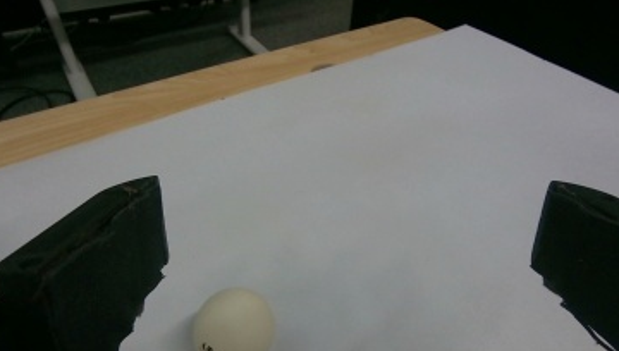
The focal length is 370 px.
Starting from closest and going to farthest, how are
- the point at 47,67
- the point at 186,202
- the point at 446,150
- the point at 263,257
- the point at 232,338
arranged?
the point at 232,338 → the point at 263,257 → the point at 186,202 → the point at 446,150 → the point at 47,67

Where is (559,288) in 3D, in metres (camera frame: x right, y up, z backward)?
(0.048, -0.022, -0.070)

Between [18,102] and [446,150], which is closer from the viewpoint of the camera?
[446,150]

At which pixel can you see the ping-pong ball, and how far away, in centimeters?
[232,329], 17.1 centimeters

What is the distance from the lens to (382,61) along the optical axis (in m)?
0.455

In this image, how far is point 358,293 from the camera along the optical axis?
0.749ft

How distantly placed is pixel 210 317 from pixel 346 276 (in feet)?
0.308

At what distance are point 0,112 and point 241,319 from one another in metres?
1.614

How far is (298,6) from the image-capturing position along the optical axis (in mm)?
2234

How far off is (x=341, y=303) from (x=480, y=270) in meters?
0.100

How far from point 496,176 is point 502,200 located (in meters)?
0.028

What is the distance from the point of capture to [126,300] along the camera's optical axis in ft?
0.234

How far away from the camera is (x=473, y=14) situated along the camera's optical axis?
1.007m

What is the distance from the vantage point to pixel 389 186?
0.298 metres

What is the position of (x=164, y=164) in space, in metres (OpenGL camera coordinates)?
(-0.115, 0.009, -0.297)

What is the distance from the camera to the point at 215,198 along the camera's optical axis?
0.275 meters

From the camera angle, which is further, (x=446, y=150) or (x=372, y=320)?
(x=446, y=150)

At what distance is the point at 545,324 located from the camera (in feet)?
0.729
